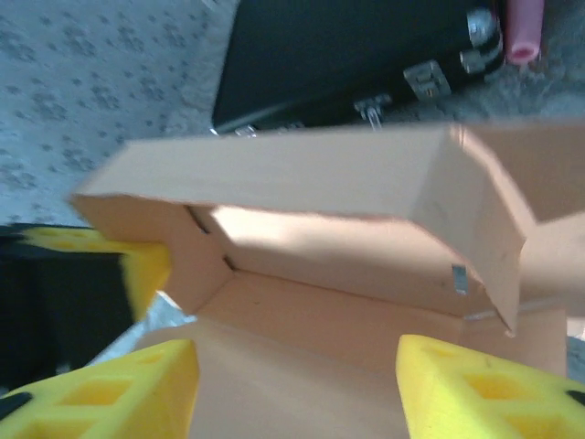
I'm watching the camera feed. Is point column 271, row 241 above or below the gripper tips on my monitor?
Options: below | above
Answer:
above
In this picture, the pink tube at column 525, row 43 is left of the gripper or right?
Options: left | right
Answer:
right
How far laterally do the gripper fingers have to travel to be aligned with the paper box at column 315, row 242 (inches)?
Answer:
0.4 inches right
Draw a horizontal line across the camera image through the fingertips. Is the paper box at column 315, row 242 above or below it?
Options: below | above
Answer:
above
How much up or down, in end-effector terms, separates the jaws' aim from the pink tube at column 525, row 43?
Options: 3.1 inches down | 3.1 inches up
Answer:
3.1 inches up
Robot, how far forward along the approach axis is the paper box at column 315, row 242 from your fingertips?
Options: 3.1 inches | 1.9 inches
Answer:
3.1 inches
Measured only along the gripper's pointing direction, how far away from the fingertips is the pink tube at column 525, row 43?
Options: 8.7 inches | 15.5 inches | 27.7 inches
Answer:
8.7 inches
